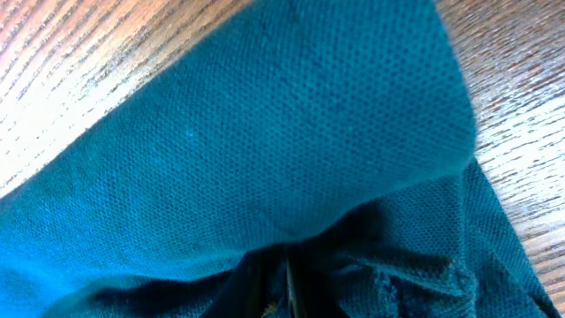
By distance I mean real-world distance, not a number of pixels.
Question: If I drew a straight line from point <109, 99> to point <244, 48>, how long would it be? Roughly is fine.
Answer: 55 mm.

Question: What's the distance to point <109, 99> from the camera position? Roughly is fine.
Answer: 92 mm.

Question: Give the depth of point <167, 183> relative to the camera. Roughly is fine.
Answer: 74 mm.

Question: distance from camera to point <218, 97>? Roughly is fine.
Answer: 66 mm.

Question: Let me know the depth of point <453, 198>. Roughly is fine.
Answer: 79 mm.

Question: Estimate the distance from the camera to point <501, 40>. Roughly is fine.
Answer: 69 mm.

